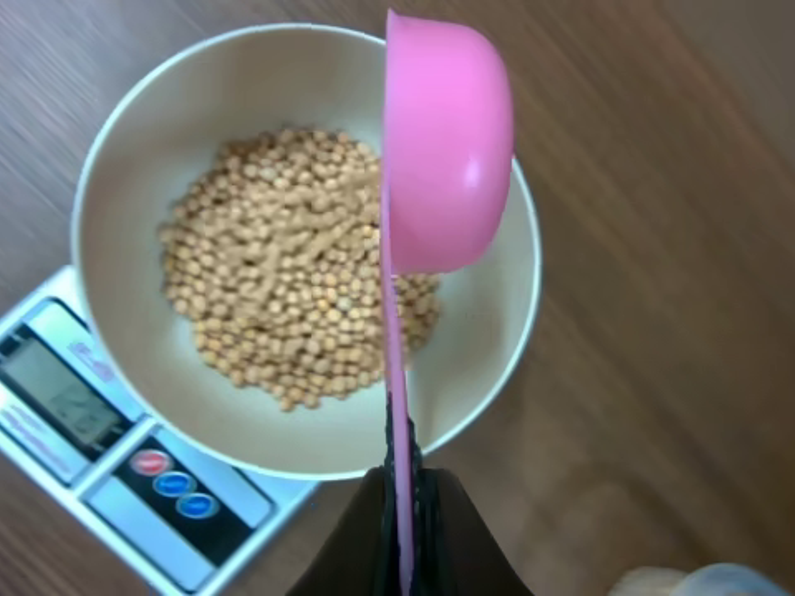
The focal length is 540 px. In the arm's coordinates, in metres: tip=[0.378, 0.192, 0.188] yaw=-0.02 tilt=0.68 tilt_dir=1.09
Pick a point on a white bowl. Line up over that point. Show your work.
White bowl: at (264, 76)
Spot straight below the gripper: (307, 436)
Offset right in the picture ≈ -0.025 m
Offset up in the picture ≈ 0.142 m
Picture right, in the arm's axes = (cos(yaw), sin(yaw)) = (cos(-0.02), sin(-0.02)) = (1.000, -0.020)
Picture up, in the arm's axes = (-sin(yaw), cos(yaw)) = (0.020, 1.000)
Move = offset right · picture right + offset up · picture up = -0.025 · (1.000, -0.020) + 0.142 · (0.020, 1.000) = (-0.022, 0.142) m
Goal = tip + move = (0.378, 0.192) + (-0.022, 0.142) = (0.356, 0.334) m
Distance to move = √((-0.022)² + 0.142²) = 0.144 m
Already lined up (within 0.02 m)? 0.144 ≥ 0.02, so no
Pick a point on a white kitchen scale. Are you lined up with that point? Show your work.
White kitchen scale: at (183, 512)
Spot straight below the gripper: (307, 436)
Offset right in the picture ≈ -0.045 m
Offset up in the picture ≈ -0.039 m
Picture right, in the arm's axes = (cos(yaw), sin(yaw)) = (cos(-0.02), sin(-0.02)) = (1.000, -0.020)
Picture up, in the arm's axes = (-sin(yaw), cos(yaw)) = (0.020, 1.000)
Move = offset right · picture right + offset up · picture up = -0.045 · (1.000, -0.020) + (-0.039) · (0.020, 1.000) = (-0.046, -0.038) m
Goal = tip + move = (0.378, 0.192) + (-0.046, -0.038) = (0.332, 0.154) m
Distance to move = √((-0.046)² + (-0.038)²) = 0.060 m
Lined up (within 0.02 m)? 0.060 ≥ 0.02, so no
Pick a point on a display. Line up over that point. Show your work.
Display: at (32, 366)
Spot straight below the gripper: (307, 436)
Offset right in the picture ≈ -0.112 m
Offset up in the picture ≈ 0.026 m
Picture right, in the arm's axes = (cos(yaw), sin(yaw)) = (cos(-0.02), sin(-0.02)) = (1.000, -0.020)
Picture up, in the arm's axes = (-sin(yaw), cos(yaw)) = (0.020, 1.000)
Move = offset right · picture right + offset up · picture up = -0.112 · (1.000, -0.020) + 0.026 · (0.020, 1.000) = (-0.111, 0.028) m
Goal = tip + move = (0.378, 0.192) + (-0.111, 0.028) = (0.267, 0.220) m
Distance to move = √((-0.111)² + 0.028²) = 0.114 m
Already lined up (within 0.02 m)? 0.114 ≥ 0.02, so no
